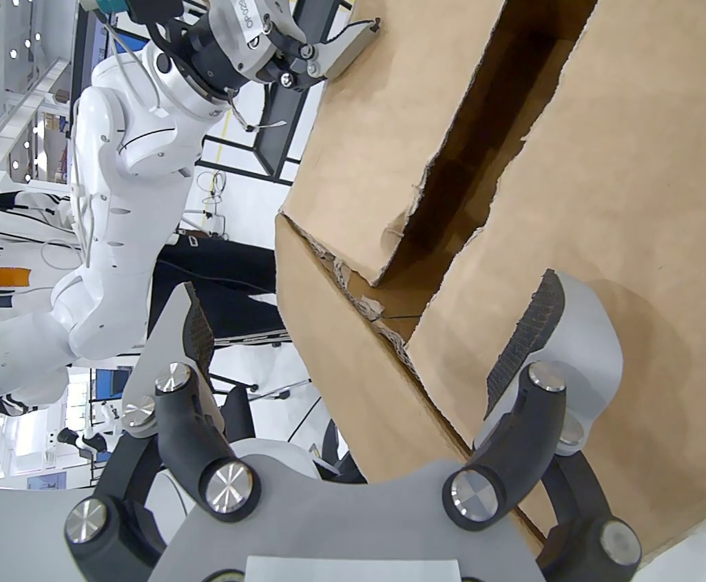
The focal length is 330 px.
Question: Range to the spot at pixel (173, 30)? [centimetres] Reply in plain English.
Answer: 23.2 cm, roughly.

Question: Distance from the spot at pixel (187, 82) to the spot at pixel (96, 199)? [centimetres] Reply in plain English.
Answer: About 17.3 cm, straight-line.

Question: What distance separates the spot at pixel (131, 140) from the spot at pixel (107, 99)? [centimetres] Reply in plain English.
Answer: That's roughly 3.7 cm.

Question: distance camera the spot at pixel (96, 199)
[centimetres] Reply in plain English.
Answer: 33.5 cm.

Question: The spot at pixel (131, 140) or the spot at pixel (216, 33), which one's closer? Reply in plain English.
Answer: That's the spot at pixel (216, 33).

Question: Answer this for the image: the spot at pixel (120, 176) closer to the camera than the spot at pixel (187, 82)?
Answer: no

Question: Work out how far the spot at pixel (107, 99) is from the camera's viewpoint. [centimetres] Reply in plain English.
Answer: Around 26.7 cm.

